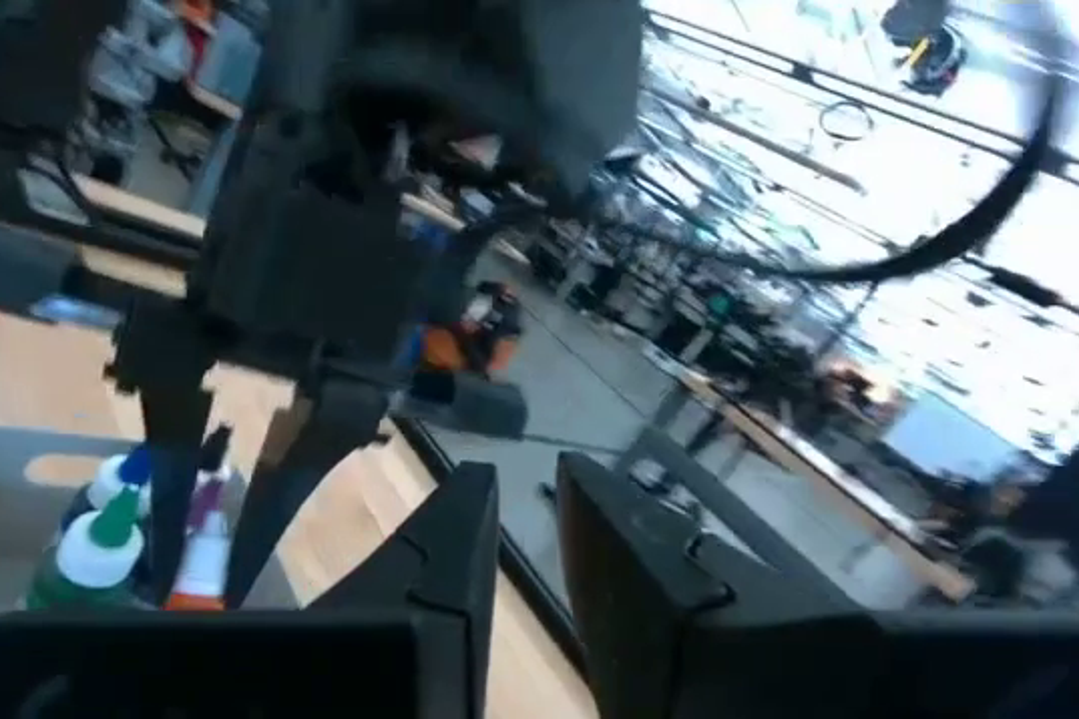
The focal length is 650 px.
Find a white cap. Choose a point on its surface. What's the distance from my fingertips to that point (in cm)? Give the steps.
Where the fingertips would meet: at (527, 476), depth ≈ 10.9 cm
White cap: at (95, 565), depth ≈ 24.5 cm
Ahead = object depth - fingertip depth = 24.5 - 10.9 = 13.6 cm
Right of the fingertips ≈ -15.0 cm
Down from the fingertips ≈ 5.7 cm
Distance = √(ahead² + right² + down²) = √(13.6² + (-15.0)² + 5.7²) = 21.0 cm
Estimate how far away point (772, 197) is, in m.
4.08
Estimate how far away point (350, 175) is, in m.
0.20
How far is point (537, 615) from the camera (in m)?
0.56
